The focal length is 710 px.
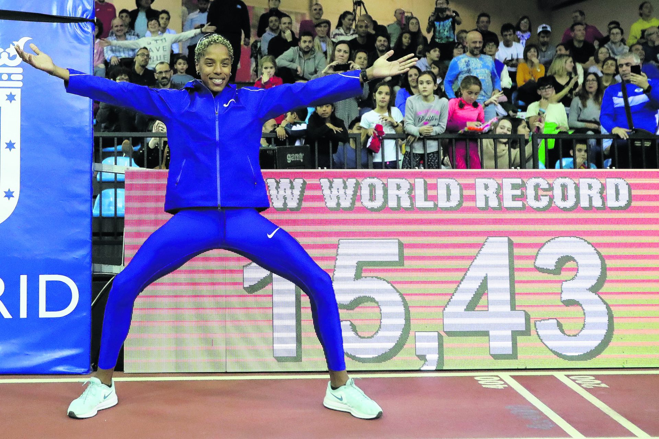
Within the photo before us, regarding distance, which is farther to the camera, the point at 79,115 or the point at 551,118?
the point at 551,118

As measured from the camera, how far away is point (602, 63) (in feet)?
35.8

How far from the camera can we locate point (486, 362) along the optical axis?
507cm

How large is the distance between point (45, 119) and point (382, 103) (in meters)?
4.28

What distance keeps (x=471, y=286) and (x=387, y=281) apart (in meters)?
0.61

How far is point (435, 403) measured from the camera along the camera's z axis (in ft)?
13.6

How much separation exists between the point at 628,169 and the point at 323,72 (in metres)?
2.63

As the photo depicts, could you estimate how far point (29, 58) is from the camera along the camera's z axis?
12.8 feet

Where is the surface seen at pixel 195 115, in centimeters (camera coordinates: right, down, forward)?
(-77, -60, 406)

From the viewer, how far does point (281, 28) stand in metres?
10.8

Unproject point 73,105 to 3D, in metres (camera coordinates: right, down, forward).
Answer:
(-1.80, -0.80, 4.99)

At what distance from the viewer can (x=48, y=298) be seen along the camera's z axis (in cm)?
490

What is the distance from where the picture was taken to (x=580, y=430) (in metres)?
3.59

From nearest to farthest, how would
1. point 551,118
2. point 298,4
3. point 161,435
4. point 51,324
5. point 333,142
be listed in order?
point 161,435 < point 51,324 < point 333,142 < point 551,118 < point 298,4

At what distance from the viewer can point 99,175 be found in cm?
679

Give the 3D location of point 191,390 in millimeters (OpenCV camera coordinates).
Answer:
(-874, 1083, 4500)

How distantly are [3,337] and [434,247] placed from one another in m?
3.08

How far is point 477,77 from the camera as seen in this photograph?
29.6 feet

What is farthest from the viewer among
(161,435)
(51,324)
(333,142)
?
(333,142)

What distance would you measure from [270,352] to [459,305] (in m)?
1.39

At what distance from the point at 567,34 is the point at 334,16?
4.12 meters

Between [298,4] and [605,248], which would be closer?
[605,248]

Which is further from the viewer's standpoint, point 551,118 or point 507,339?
point 551,118
